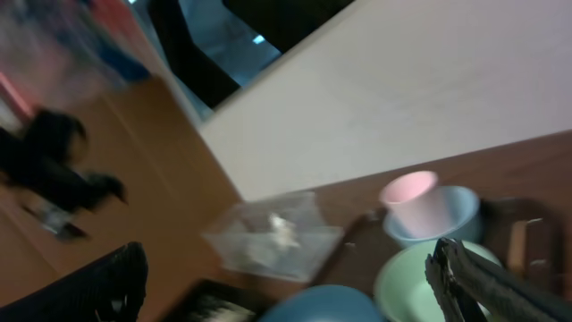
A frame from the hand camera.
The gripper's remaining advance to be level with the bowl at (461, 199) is 27 cm.
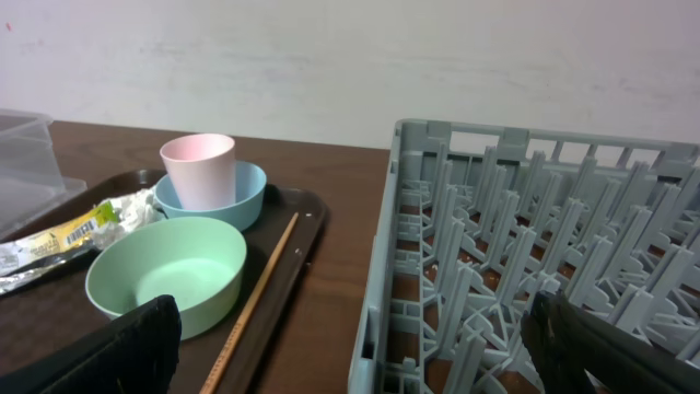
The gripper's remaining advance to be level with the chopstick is 10 cm.
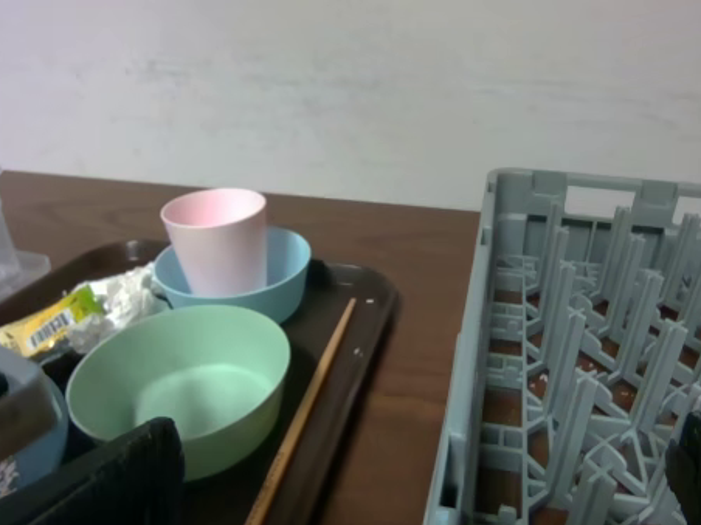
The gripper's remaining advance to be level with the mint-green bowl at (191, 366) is 21 cm.
